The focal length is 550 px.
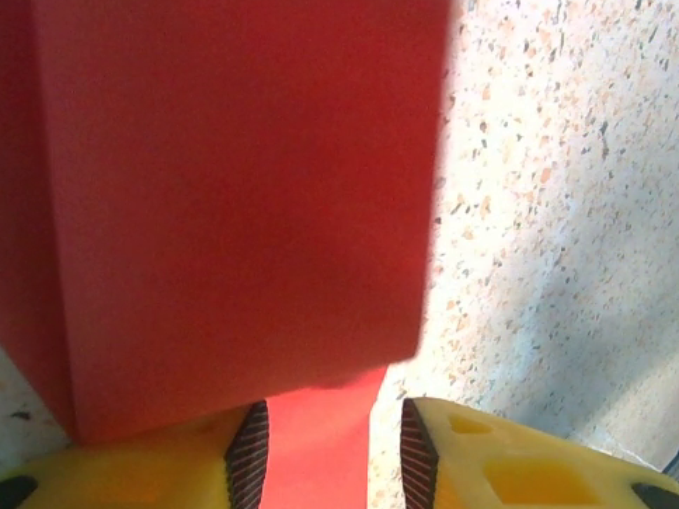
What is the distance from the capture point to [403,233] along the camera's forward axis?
3.94 inches

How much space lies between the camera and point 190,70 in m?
0.061

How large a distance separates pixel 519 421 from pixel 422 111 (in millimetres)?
134

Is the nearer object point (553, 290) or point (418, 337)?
point (418, 337)

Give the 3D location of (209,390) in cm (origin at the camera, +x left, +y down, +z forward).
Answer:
(1.9, 2.0, 8.0)

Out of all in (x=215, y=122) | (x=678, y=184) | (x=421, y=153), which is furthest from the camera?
(x=678, y=184)

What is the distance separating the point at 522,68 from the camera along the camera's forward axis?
0.108 meters

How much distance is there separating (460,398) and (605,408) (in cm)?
15.2

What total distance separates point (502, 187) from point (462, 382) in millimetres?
54

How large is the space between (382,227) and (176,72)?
4.7cm

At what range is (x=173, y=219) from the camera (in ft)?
0.217

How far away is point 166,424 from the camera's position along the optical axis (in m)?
0.075

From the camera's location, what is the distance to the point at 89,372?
0.218 feet

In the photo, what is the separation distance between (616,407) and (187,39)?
0.287m

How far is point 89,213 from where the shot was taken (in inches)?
2.34

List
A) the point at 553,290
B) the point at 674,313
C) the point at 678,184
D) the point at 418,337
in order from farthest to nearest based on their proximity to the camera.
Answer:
the point at 674,313
the point at 678,184
the point at 553,290
the point at 418,337

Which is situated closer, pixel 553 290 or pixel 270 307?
pixel 270 307

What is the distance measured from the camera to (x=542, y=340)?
174mm

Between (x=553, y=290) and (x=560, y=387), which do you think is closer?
(x=553, y=290)

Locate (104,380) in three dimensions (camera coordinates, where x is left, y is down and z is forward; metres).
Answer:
(0.029, 0.016, 0.068)

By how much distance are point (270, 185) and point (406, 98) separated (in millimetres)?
29

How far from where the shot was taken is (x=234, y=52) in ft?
0.207

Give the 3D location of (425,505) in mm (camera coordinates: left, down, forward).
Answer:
(-12, 34, 77)
